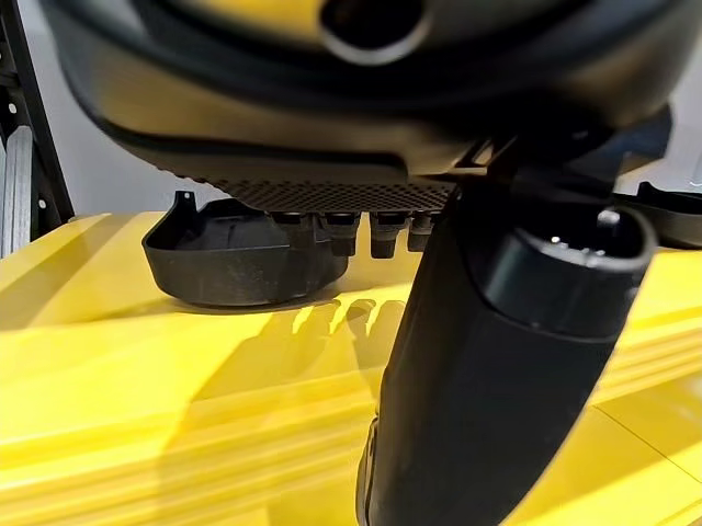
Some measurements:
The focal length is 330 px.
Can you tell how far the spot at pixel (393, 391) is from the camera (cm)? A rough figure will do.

9 centimeters

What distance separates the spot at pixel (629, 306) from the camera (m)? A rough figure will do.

0.06 meters

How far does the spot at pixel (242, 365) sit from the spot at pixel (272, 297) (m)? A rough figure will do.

0.06 meters

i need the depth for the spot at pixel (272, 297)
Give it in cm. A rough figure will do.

21 centimeters

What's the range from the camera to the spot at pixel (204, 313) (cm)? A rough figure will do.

21 centimeters

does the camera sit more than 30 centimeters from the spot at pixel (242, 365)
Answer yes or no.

no

